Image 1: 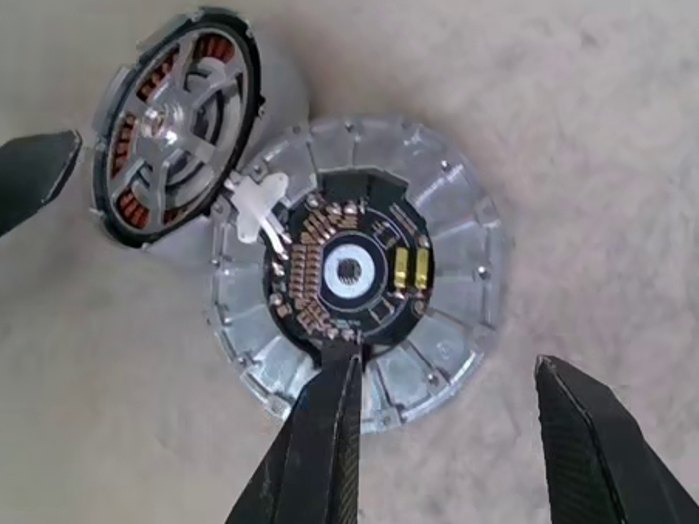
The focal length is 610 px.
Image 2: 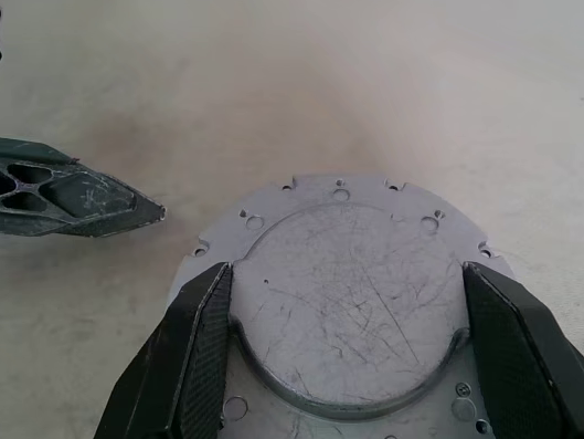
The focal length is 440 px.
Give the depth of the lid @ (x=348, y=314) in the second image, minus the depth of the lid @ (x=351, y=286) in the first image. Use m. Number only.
-0.093
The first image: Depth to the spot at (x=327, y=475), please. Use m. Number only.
0.072
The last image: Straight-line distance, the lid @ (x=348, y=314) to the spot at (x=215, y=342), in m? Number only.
0.030
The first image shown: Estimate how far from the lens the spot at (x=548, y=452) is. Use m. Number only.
0.096
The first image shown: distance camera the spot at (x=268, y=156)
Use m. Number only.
0.204
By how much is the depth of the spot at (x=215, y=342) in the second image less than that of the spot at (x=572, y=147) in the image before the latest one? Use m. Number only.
0.101
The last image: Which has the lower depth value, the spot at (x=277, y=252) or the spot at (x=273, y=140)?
spot at (x=277, y=252)
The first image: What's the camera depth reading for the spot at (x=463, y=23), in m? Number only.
0.221
